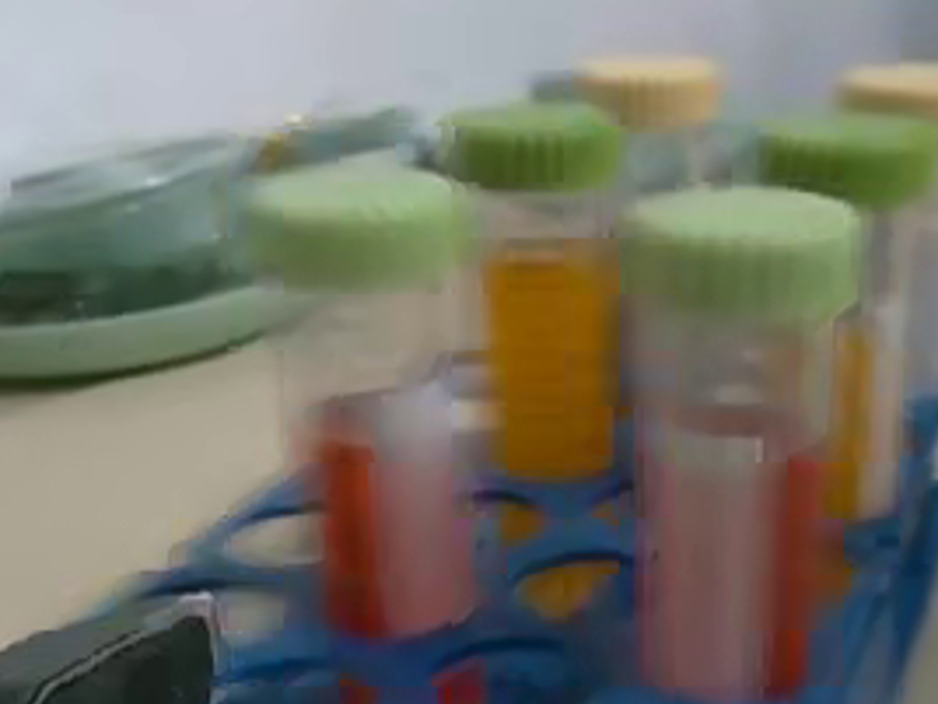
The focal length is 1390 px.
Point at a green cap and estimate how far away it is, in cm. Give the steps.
Position in the image: (747, 253)
Edge pixels: (624, 255), (859, 255)
Size in the image = 859 - 624 = 235 px
True size ≈ 3.3 cm
Distance from the camera = focal length * true size / size in the image = 1390 * 3.3 / 235 = 19.5 cm
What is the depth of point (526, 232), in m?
0.272
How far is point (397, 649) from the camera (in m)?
0.231
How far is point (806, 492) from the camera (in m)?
0.210
